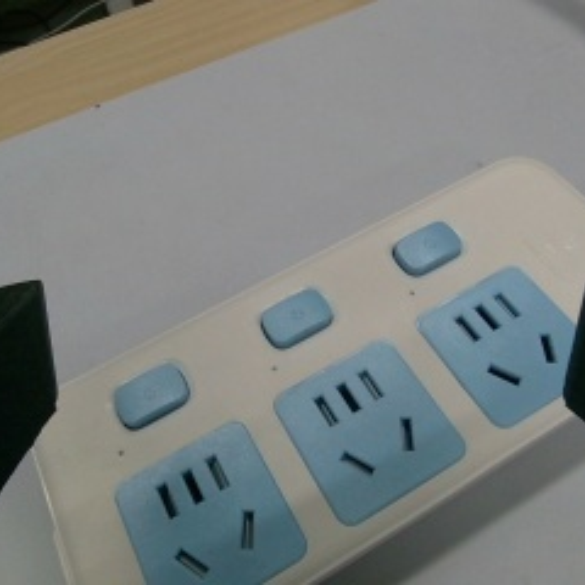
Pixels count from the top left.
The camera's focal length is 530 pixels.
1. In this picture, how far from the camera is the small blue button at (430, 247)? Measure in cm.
roughly 14.6 centimeters
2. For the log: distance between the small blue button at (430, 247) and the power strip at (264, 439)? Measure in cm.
roughly 6.9 centimeters
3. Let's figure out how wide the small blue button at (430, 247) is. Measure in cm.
roughly 1.2 centimeters
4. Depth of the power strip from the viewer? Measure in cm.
roughly 12.6 centimeters
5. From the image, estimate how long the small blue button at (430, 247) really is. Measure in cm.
roughly 1.9 centimeters
